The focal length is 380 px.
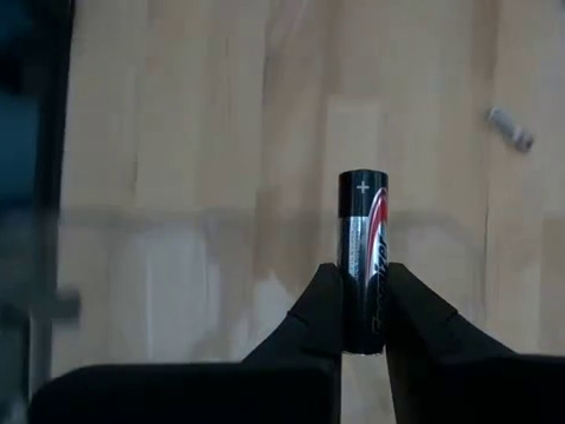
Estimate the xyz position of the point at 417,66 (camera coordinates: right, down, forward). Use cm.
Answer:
(10.8, -11.6, 29.7)

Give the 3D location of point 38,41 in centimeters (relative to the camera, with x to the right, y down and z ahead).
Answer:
(-18.5, -12.9, 30.9)

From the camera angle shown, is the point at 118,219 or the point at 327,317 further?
the point at 118,219

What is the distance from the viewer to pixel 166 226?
302 millimetres

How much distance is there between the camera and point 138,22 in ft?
1.01

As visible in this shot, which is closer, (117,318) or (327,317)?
(327,317)

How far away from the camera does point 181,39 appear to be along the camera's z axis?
306 millimetres

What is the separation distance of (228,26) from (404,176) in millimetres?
181

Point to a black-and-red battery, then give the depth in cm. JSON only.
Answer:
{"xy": [361, 259], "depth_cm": 9.3}

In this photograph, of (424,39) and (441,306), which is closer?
(441,306)

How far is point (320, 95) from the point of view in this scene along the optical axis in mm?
300

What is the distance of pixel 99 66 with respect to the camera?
309mm

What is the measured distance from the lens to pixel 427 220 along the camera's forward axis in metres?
0.29

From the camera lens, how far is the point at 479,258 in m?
0.29

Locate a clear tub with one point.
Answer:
(8, 296)

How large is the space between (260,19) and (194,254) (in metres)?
0.19

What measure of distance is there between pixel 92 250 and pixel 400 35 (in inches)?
11.51

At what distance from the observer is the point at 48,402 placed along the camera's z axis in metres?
0.04

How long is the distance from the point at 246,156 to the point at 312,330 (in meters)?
0.24
